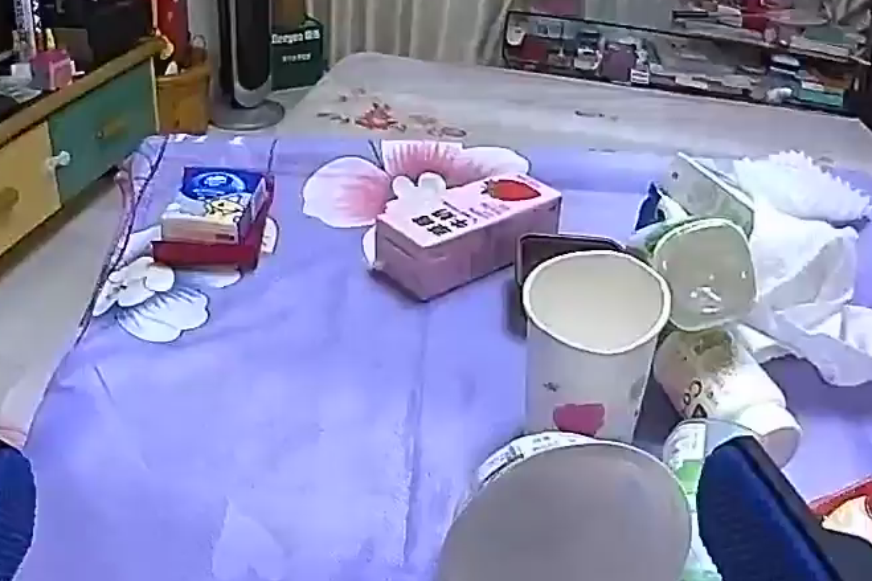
In image coordinates, must the pink carton at (430, 248) move up or down to reach the white paper bowl at (563, 553)? -> down
Suppose the fingers open to 8 cm. Is the pink carton at (430, 248) too wide to slip between them? Return a boolean. -> false
If the white paper bowl at (563, 553) stays put, which way does the pink carton at (430, 248) go to reach it, right or left? -> right
If the gripper picked up the white paper bowl at (563, 553), would it bring it closer to the camera or farther from the camera to place it at the pink carton at (430, 248)? -> farther
